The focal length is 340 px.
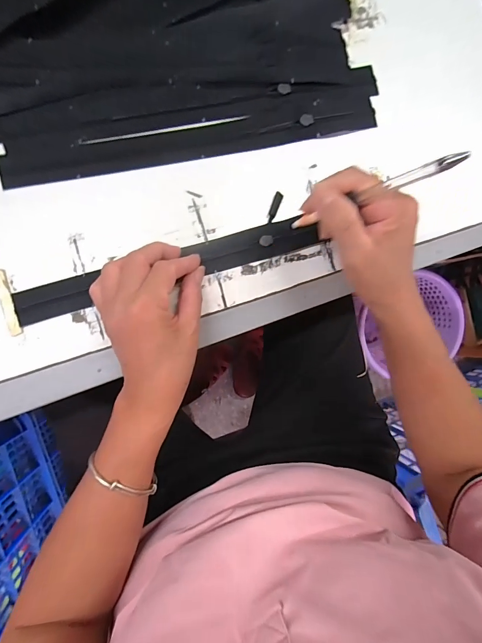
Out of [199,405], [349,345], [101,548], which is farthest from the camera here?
[199,405]

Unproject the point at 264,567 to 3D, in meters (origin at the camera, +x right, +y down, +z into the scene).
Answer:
(0.017, 0.178, 0.245)

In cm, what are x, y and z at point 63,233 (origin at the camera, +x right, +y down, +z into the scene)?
(-15.8, -7.8, 30.2)

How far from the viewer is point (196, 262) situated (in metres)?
0.305

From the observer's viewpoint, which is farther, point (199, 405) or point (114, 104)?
point (199, 405)

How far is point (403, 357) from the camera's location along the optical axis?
31.1 cm

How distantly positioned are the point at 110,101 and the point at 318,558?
1.355 feet

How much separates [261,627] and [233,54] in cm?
44.6

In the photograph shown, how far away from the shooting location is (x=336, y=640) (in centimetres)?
18.8

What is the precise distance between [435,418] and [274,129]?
12.44 inches

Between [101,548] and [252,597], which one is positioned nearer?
[252,597]

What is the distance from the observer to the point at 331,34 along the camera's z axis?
336mm

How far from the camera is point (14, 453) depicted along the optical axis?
0.649 m

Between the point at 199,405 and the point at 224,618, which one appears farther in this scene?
the point at 199,405

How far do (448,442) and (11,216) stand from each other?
447 millimetres

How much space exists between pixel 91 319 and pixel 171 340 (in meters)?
0.096

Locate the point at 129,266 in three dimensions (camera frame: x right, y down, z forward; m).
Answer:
(-0.089, -0.044, 0.271)

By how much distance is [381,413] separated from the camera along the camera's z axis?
0.460 meters

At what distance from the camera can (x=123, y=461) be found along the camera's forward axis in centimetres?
27.5

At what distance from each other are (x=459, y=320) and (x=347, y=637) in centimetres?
82.7

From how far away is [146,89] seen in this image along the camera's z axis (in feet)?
1.011

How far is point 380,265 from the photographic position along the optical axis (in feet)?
0.844

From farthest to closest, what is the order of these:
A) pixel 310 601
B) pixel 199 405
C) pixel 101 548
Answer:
pixel 199 405 → pixel 101 548 → pixel 310 601
